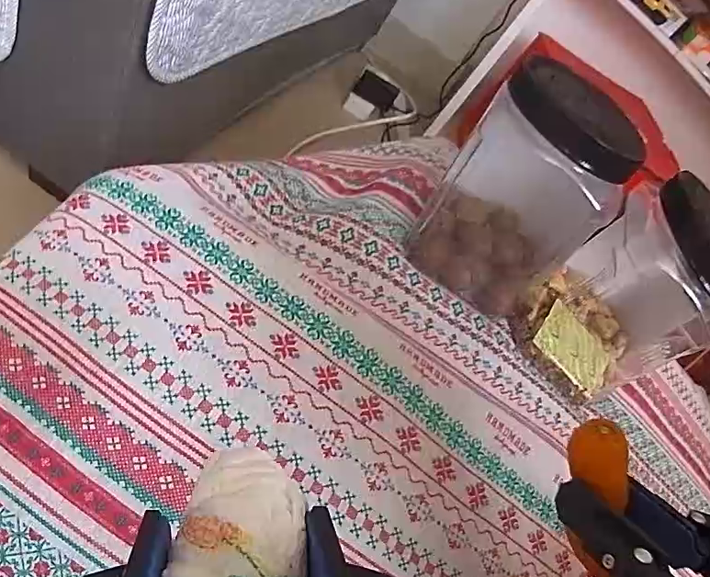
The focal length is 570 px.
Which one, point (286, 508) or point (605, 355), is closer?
point (286, 508)

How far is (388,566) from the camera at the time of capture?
10.27 inches

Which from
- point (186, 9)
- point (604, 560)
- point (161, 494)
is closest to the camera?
point (604, 560)

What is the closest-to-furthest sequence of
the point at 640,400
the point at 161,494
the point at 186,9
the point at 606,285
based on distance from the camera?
1. the point at 161,494
2. the point at 606,285
3. the point at 186,9
4. the point at 640,400

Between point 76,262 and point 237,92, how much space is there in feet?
1.467

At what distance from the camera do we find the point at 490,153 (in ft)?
1.044

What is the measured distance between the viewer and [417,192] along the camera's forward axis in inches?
17.34

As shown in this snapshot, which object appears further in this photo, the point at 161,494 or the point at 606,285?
the point at 606,285

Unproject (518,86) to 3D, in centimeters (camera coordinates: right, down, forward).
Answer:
(9.7, -11.7, 30.5)

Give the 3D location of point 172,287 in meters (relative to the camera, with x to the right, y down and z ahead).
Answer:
(-0.094, -0.002, 0.284)

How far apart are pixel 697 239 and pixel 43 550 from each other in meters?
0.371

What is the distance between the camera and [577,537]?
0.180 m

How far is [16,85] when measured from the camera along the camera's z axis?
46.6 centimetres

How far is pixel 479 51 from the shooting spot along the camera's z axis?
1053mm

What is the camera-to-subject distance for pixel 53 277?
25.2 centimetres

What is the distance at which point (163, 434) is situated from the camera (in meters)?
0.240

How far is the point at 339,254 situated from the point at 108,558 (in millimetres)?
238

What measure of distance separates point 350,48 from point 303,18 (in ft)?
1.362

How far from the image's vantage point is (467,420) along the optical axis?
0.337m

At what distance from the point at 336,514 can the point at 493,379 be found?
0.155 meters

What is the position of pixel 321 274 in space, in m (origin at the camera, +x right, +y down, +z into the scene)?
(-0.021, -0.009, 0.362)

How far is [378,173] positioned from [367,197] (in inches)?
1.74

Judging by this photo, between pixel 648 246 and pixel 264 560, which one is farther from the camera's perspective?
pixel 648 246
